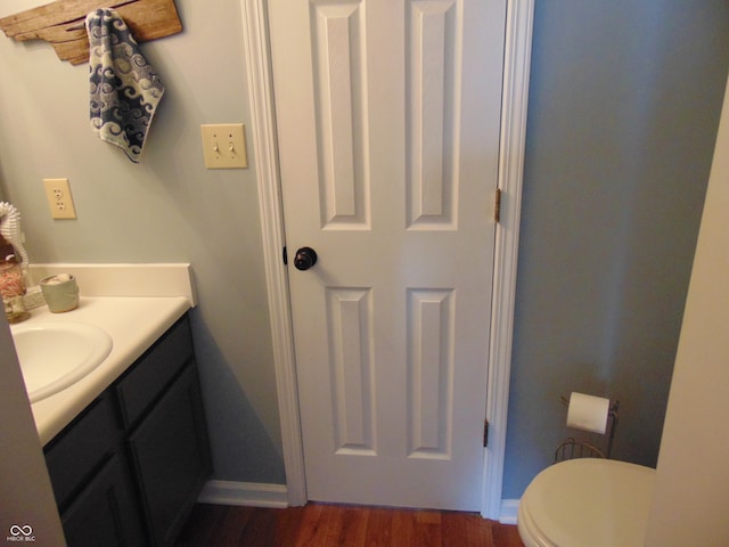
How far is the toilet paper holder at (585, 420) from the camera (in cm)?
151.1
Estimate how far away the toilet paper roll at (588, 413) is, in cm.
133.4
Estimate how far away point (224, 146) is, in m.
1.352
